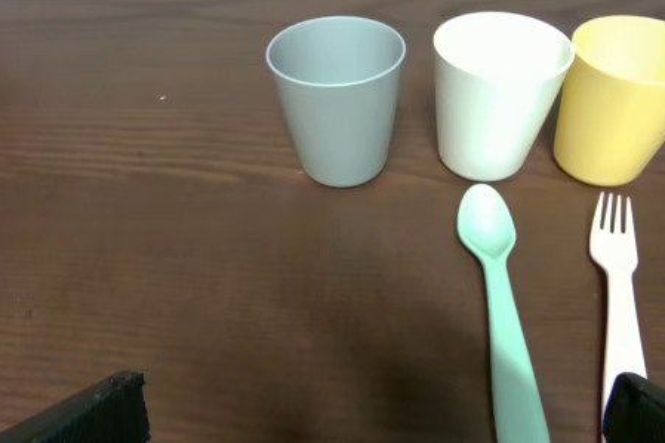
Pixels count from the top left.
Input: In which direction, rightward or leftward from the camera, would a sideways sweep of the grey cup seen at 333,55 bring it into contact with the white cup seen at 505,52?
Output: rightward
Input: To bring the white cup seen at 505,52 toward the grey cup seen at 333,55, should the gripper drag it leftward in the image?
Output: yes
